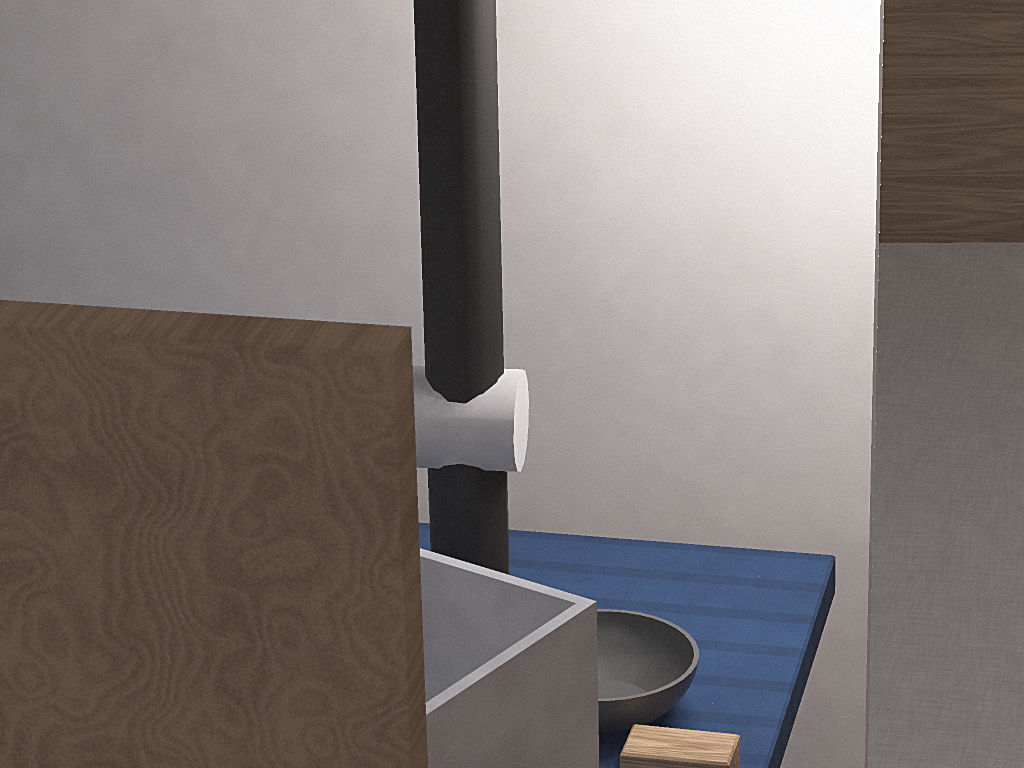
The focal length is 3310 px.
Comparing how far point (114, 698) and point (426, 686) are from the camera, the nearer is point (114, 698).
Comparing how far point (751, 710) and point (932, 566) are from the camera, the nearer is point (751, 710).
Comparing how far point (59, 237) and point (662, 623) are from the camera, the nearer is point (662, 623).
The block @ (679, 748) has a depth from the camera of 187 cm.
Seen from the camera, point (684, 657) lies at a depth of 197 cm.
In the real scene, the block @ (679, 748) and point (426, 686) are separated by 24 cm, point to point.
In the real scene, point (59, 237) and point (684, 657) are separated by 60 cm, point to point.
